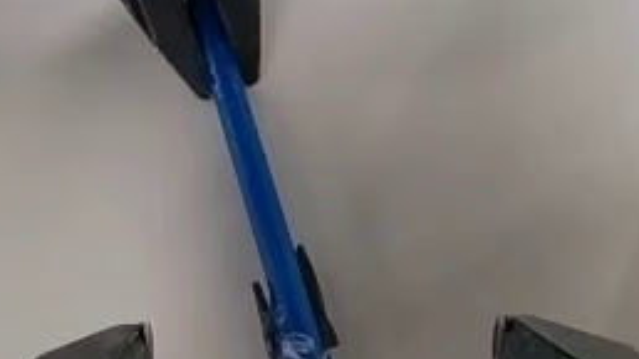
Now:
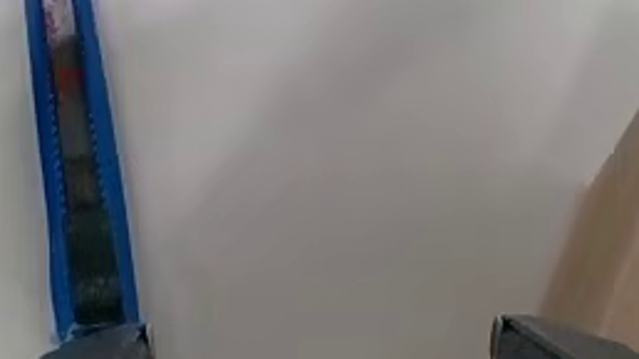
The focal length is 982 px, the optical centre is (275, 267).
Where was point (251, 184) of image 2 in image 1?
[392, 201]
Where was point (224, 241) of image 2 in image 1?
[370, 257]
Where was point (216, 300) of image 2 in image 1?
[366, 316]
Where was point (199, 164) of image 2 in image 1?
[340, 181]
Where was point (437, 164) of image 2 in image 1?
[572, 180]
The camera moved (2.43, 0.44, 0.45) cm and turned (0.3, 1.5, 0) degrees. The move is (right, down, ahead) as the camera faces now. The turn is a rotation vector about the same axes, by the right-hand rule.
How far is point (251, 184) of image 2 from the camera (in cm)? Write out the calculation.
Match in image 1: (392, 201)
Lens distortion: small
With the camera's turn undone = (392, 201) rotated by (-0.3, -1.5, 0) degrees = (366, 206)
Disparity in x = 366 − 251 = 115 px
Pixels from centre = 366 − 275 = 91 px
Depth = (focal length × move right − pixels from centre × move ahead) / disparity = (982 × 2.43 − 91 × 0.45) / 115 = (2386.26 − 40.95) / 115 = 2345.31 / 115 = 20.4 cm
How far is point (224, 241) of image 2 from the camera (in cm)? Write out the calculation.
Match in image 1: (370, 257)
Lens distortion: small
With the camera's turn undone = (370, 257) rotated by (-0.3, -1.5, 0) degrees = (344, 262)
Disparity in x = 344 − 224 = 120 px
Pixels from centre = 344 − 275 = 69 px
Depth = (focal length × move right − pixels from centre × move ahead) / disparity = (982 × 2.43 − 69 × 0.45) / 120 = (2386.26 − 31.05) / 120 = 2355.21 / 120 = 19.6 cm
